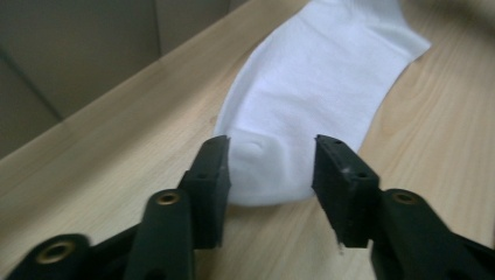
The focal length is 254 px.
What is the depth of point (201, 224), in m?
0.071
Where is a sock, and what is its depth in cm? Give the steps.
Pixel: (315, 88)
Edges: (249, 57), (364, 136)
Apparent span = sqrt((364 - 249)^2 + (136 - 57)^2) = 140 px
Real span: about 8.3 cm
Depth = focal length * real span / apparent span = 254 * 8.3 / 140 = 15.1 cm
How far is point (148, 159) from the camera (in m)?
0.118
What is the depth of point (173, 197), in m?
0.068
